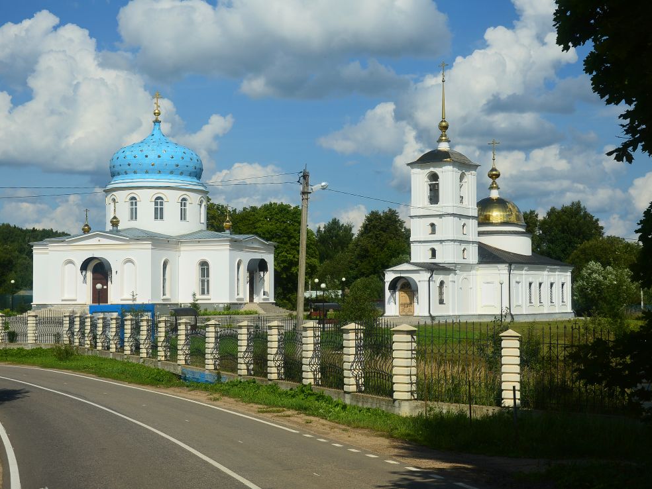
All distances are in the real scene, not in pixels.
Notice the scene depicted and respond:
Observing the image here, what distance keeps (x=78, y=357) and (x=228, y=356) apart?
33.0 feet

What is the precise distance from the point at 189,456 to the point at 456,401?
18.8 ft

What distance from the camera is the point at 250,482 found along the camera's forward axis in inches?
390

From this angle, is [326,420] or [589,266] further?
[589,266]

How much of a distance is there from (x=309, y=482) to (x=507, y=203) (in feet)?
194

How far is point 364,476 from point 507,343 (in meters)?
4.88

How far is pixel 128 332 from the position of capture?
3145 cm

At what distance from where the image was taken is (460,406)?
48.6ft

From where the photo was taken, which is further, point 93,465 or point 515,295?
point 515,295

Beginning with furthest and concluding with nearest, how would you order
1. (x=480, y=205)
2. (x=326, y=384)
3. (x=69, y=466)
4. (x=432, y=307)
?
(x=480, y=205) → (x=432, y=307) → (x=326, y=384) → (x=69, y=466)

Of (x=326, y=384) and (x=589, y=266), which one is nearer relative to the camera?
(x=326, y=384)

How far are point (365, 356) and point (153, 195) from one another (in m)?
43.8

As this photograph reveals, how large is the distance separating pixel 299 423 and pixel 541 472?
6.61m

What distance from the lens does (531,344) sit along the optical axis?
1570cm

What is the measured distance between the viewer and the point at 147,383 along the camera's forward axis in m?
24.2

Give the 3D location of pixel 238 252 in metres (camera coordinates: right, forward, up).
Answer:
(-5.85, 57.31, -0.51)

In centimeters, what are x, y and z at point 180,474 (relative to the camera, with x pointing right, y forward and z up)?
(-178, 1043, -281)

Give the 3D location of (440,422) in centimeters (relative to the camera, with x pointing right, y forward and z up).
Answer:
(187, 1397, -292)

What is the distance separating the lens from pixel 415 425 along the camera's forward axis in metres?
14.4

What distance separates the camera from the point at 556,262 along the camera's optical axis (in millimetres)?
64551

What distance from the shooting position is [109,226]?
6025cm

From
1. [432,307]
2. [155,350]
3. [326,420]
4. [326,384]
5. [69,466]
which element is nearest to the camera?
[69,466]

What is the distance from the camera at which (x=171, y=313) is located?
46.6m
